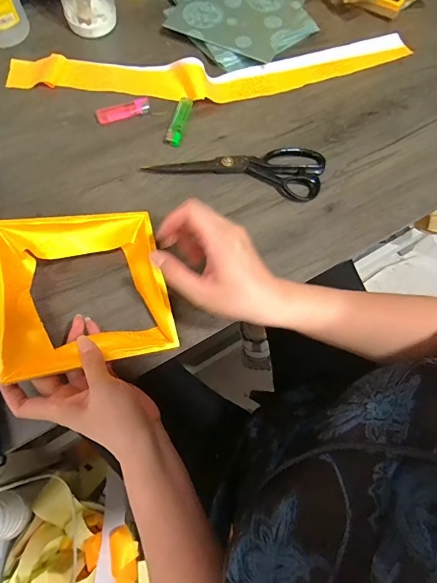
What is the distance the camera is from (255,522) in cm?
27.8

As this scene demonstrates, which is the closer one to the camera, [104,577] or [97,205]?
[97,205]

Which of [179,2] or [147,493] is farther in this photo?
[179,2]

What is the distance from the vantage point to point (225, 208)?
0.47 meters

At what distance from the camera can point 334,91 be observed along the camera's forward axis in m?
0.55

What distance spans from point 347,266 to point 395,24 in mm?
432

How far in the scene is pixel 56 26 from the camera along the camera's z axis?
1.860 feet

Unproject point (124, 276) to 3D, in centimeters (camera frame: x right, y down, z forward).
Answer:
(-11.4, -1.8, 42.8)

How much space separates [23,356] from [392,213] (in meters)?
0.47

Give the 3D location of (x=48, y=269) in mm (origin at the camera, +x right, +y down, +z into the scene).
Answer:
(-206, -27, 427)

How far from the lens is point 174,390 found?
519mm

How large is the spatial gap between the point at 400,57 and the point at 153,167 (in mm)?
449

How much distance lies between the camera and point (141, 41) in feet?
1.85

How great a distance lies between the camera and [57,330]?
40.4cm

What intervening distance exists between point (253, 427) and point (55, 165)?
457mm

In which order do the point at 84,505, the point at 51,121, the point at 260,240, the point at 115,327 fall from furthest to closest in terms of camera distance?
the point at 84,505, the point at 51,121, the point at 260,240, the point at 115,327

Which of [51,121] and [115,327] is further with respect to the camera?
[51,121]

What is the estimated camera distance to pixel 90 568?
2.180 ft

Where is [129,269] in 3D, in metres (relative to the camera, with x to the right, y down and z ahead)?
(-0.108, -0.027, 0.429)

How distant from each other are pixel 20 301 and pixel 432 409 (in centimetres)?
37.5

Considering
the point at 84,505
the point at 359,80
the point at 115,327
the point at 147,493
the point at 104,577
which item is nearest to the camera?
the point at 147,493

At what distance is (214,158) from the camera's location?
49.4 centimetres

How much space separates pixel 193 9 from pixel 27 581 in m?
1.00
